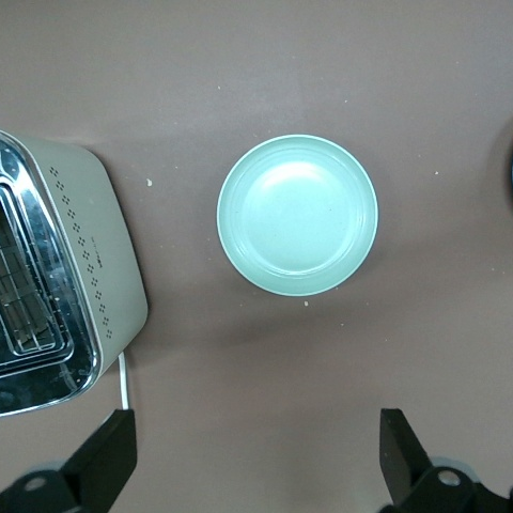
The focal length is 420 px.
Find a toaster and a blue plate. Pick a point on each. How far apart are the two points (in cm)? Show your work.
Toaster: pixel (31, 214), depth ≈ 34.1 cm
Blue plate: pixel (297, 202), depth ≈ 52.5 cm
Gap across the image ≈ 22.9 cm
Depth gap = 52.5 - 34.1 = 18.4 cm
Distance = √(gap across the image² + depth gap²) = √(22.9² + 18.4²) = 29.4 cm
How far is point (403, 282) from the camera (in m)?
0.556
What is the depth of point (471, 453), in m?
0.610
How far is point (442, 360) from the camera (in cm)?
58.0
